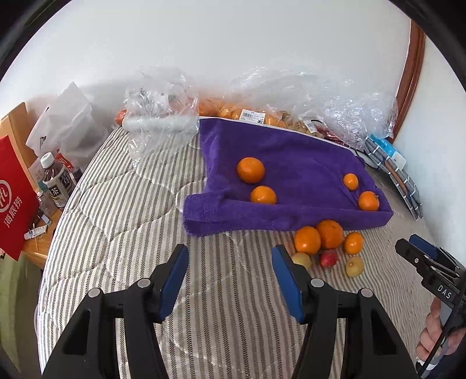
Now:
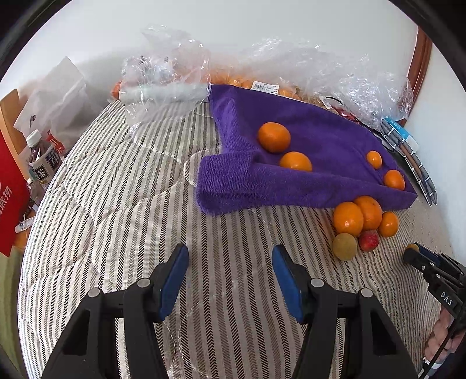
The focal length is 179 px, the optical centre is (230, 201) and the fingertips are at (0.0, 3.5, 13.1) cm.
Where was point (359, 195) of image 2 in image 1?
[323, 219]
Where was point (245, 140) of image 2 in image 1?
[221, 179]
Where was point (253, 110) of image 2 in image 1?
[236, 143]
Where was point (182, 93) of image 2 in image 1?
[176, 127]
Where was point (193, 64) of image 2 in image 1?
[185, 101]
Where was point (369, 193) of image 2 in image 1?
[334, 217]
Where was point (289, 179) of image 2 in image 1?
[255, 211]
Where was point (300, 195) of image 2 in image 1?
[266, 221]
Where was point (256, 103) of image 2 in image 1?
[240, 136]
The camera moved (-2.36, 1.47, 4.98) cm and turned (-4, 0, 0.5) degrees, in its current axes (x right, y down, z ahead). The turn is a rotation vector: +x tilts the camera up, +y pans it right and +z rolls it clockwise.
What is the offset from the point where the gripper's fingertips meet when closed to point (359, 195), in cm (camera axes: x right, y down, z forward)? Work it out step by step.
Same point in image 1: (323, 219)
Lens distortion: too large to triangulate
Depth ≈ 15.7 cm
Right of the camera ≈ 13.9 cm
Down from the camera ≈ -0.7 cm
Offset = (right, down, depth) - fingertips = (13.9, -0.7, 15.7) - (0.0, 3.5, 13.1) = (13.9, -4.2, 2.6) cm
Between the fingers? no
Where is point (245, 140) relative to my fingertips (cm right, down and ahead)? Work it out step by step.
Same point in image 1: (221, 179)
Lens distortion: too large to triangulate
Depth ≈ 15.3 cm
Right of the camera ≈ 1.4 cm
Down from the camera ≈ -5.5 cm
Offset = (right, down, depth) - fingertips = (1.4, -5.5, 15.3) - (0.0, 3.5, 13.1) = (1.4, -9.0, 2.2) cm
Between the fingers? no
